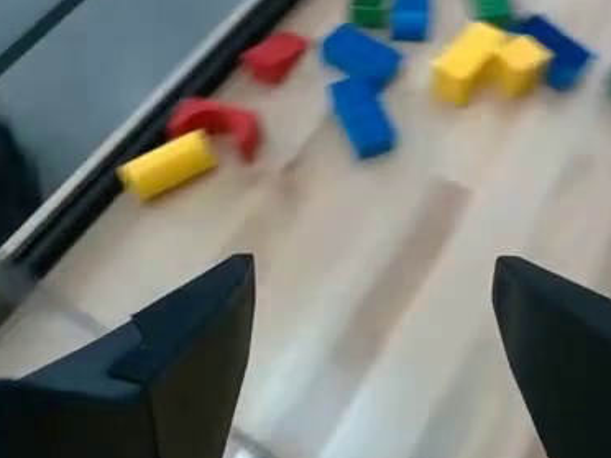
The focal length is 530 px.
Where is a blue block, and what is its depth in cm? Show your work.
Pixel: (362, 115)
Edge pixels: (343, 126), (381, 107)
Apparent size = √((381 − 343)² + (126 − 107)²) = 42 px
True size ≈ 3.2 cm
Distance from the camera = focal length × true size ÷ apparent size = 530 × 3.2 ÷ 42 = 40.4 cm
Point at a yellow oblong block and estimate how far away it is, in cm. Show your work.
Pixel: (165, 168)
Edge pixels: (124, 188), (210, 145)
Apparent size = √((210 − 124)² + (188 − 145)²) = 96 px
True size ≈ 6.6 cm
Distance from the camera = focal length × true size ÷ apparent size = 530 × 6.6 ÷ 96 = 36.4 cm
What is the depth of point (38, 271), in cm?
36.5
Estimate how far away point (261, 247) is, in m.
0.37
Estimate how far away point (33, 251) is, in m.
0.36
